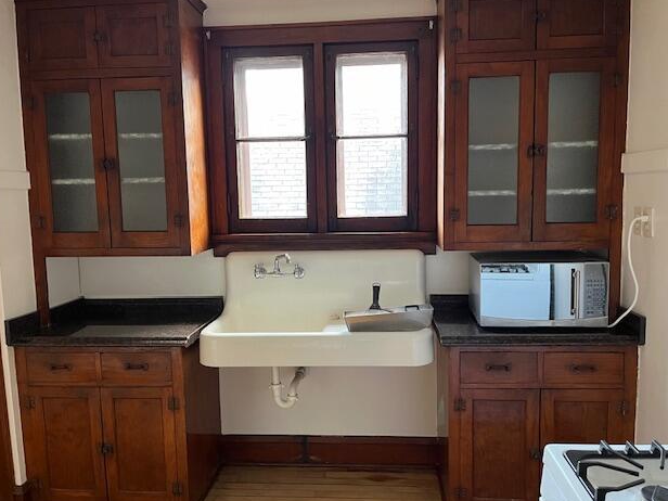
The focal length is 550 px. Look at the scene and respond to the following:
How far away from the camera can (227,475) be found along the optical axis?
2865 millimetres

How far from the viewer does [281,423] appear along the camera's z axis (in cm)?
293

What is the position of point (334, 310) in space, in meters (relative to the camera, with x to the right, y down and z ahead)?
(0.00, 0.30, 2.76)

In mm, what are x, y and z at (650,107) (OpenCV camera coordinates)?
(1213, -547, 2109)

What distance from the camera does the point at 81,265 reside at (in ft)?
9.54

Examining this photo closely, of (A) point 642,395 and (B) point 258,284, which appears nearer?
(A) point 642,395

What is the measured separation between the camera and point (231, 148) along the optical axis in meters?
2.79

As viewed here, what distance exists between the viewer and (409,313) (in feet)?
7.74

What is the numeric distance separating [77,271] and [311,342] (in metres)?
1.40

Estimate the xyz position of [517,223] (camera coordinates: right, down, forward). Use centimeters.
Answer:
(79, -11, 235)

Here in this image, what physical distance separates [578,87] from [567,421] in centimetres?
138

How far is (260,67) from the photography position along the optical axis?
9.06 ft

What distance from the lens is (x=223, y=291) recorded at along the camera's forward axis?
286cm

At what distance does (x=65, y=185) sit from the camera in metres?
2.54

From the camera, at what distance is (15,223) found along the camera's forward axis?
2.44 meters

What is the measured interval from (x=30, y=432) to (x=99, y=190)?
1.11 meters

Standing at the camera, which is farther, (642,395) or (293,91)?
(293,91)

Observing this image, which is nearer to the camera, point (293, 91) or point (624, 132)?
point (624, 132)

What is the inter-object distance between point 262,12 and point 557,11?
134 cm

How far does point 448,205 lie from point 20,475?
223 cm

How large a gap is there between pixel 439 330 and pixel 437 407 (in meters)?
0.67
